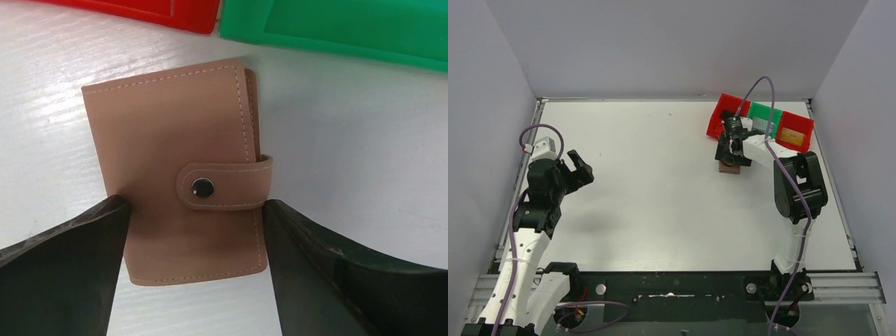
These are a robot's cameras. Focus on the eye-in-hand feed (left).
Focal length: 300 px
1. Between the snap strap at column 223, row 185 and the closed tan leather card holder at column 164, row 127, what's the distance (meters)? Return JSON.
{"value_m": 0.036}
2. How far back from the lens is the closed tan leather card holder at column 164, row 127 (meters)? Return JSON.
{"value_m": 0.129}
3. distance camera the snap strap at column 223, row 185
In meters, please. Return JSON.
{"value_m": 0.134}
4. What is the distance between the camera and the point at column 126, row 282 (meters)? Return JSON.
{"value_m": 0.174}
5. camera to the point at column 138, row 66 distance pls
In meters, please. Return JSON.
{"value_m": 0.140}
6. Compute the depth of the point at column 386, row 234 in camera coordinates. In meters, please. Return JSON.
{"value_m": 0.177}
